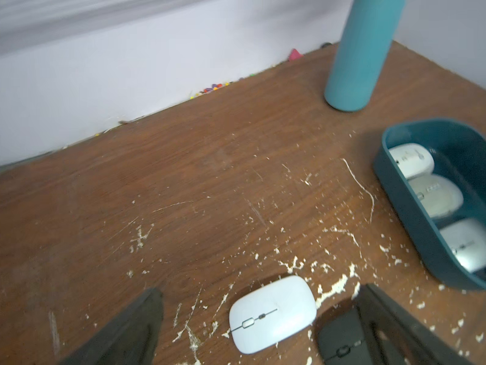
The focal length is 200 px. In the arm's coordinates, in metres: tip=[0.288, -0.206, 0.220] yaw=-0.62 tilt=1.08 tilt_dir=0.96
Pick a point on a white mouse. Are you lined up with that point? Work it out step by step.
White mouse: pixel (268, 314)
Going straight down, the gripper lands at: (258, 319)
Offset right in the image ≈ 0.012 m
Offset up in the image ≈ 0.005 m
Image right, in the arm's axes = (cos(yaw), sin(yaw)) = (cos(-0.62), sin(-0.62)) = (0.814, -0.581)
Image up, in the arm's axes = (-sin(yaw), cos(yaw)) = (0.581, 0.814)
Move = offset right × image right + offset up × image up = 0.012 × (0.814, -0.581) + 0.005 × (0.581, 0.814) = (0.013, -0.003) m
Goal = tip + move = (0.288, -0.206) + (0.013, -0.003) = (0.301, -0.209) m
Length of the move = √(0.013² + (-0.003)²) = 0.013 m
Lined up (within 0.02 m)? 0.013 < 0.02, so yes
